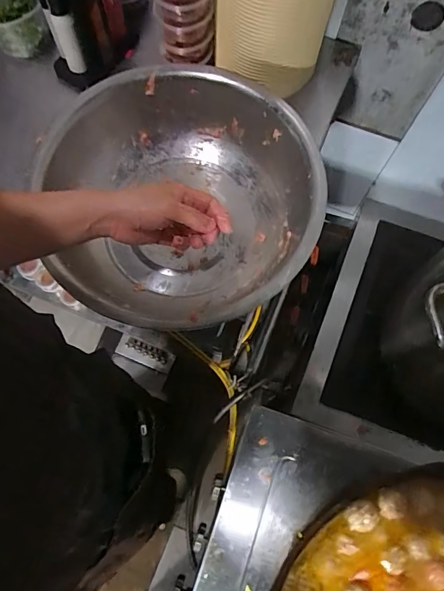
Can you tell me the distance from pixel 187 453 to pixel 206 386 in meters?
0.20

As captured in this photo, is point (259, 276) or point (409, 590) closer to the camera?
point (409, 590)

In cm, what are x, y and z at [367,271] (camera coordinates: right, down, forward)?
(33.3, -5.3, 98.0)

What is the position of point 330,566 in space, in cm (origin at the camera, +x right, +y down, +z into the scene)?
(11.9, 29.8, 44.5)

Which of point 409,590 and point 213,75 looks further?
point 213,75

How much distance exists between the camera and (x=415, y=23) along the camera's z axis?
0.71 m

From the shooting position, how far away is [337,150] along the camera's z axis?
3.227ft

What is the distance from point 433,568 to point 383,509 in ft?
0.26

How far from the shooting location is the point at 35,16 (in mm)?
700

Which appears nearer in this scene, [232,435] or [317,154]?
[317,154]

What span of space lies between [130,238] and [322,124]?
0.56 metres

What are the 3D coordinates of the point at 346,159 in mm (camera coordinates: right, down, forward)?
(282, -308, 994)

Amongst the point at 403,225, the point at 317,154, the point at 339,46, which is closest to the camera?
the point at 317,154

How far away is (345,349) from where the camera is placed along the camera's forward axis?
973 mm

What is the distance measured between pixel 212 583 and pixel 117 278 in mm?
457

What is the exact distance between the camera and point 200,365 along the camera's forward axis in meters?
1.27

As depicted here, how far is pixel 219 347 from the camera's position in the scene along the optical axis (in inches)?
44.21

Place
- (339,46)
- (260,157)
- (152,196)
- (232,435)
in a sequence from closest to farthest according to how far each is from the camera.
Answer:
(152,196) < (260,157) < (339,46) < (232,435)

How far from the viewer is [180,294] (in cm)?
60.7

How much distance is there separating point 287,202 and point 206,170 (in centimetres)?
15.1

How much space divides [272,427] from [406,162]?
654 millimetres

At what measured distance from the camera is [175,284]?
0.61 meters

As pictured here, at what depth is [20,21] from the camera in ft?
2.33
